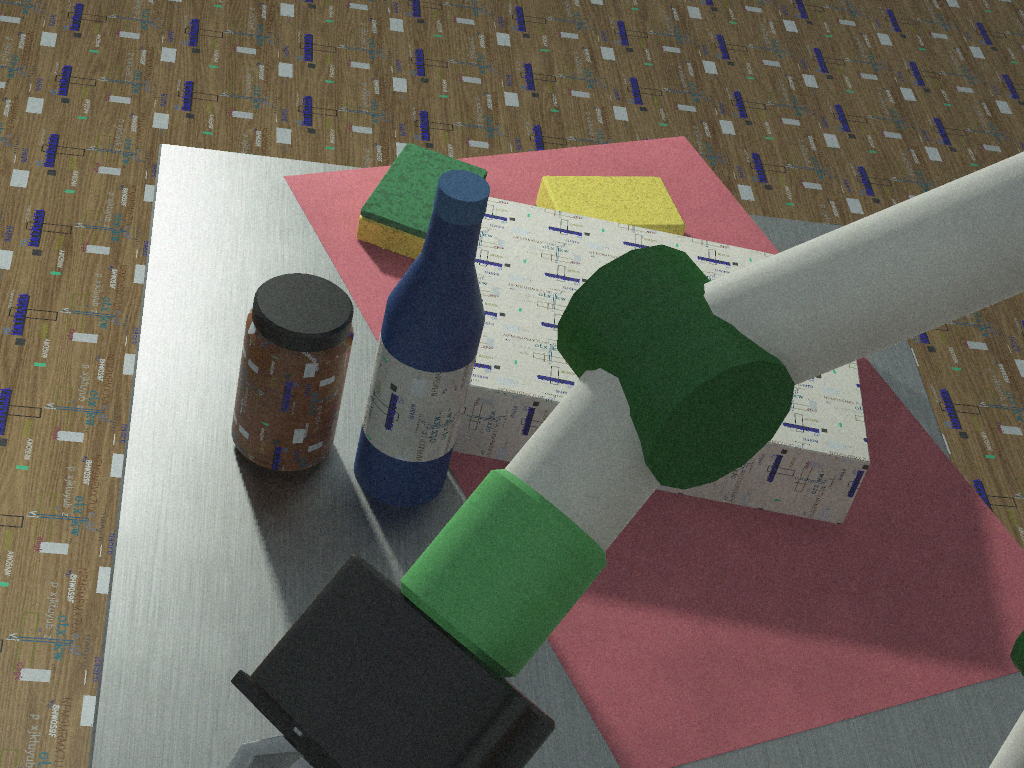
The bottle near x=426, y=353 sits 1084mm from the camera.
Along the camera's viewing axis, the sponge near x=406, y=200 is 1366mm out.
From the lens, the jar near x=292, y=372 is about 1107mm away.
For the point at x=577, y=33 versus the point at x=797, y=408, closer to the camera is the point at x=797, y=408.
